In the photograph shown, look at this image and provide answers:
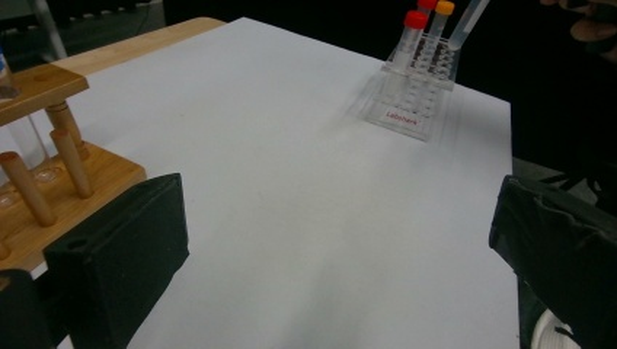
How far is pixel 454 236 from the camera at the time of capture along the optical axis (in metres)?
0.276

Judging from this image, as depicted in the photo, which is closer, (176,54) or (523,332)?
(523,332)

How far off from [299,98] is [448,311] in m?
0.298

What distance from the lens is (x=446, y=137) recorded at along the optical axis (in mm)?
395

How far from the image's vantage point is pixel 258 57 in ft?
1.604

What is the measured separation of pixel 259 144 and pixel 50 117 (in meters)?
0.172

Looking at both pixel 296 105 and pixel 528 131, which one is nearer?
pixel 296 105

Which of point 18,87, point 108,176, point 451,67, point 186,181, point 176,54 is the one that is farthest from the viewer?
point 176,54

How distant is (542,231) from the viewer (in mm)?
71

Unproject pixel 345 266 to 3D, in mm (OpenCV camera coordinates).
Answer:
(28, 69, 238)

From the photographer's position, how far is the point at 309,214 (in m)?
0.271

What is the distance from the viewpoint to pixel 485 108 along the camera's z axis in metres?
0.470

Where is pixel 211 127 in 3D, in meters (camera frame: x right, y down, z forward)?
(-0.105, -0.052, 0.342)

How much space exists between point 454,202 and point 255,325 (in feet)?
0.714

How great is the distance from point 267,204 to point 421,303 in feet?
0.466

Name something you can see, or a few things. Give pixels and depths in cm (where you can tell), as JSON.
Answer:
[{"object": "clear rack", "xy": [411, 98]}, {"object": "wooden rack", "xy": [45, 175], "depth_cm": 24.1}]

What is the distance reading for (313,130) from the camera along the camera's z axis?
0.365 metres

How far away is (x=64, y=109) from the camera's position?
22.8 cm
